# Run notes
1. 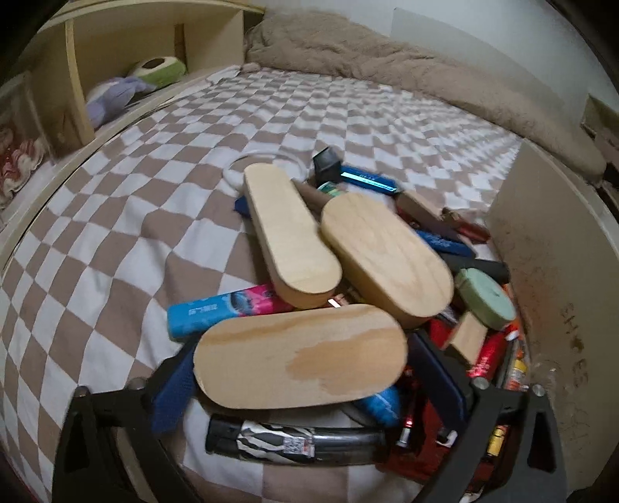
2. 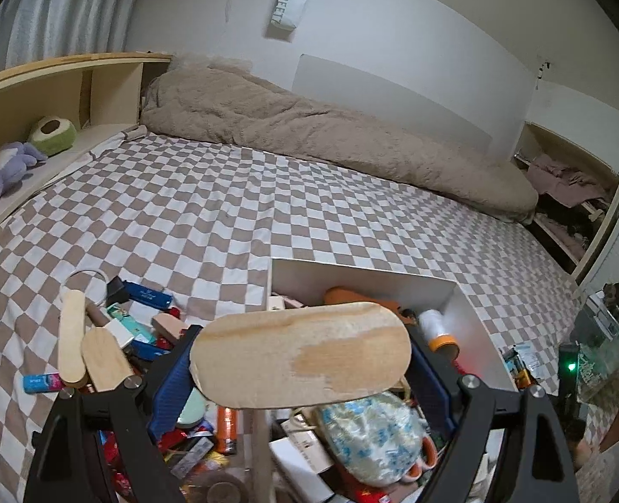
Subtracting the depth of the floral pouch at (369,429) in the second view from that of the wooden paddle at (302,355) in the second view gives -6.9 cm.
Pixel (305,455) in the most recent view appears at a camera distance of 16.0 cm.
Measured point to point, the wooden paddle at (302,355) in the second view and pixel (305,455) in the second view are 14.4 cm apart.
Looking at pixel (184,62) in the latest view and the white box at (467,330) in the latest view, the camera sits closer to the white box at (467,330) in the latest view.
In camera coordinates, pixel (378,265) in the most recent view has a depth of 50.8 cm.
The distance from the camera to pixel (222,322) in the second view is 9.5 cm.
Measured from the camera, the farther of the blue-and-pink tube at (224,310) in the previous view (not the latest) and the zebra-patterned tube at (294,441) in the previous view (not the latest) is the blue-and-pink tube.
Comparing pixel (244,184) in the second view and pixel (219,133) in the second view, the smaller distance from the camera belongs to pixel (244,184) in the second view.
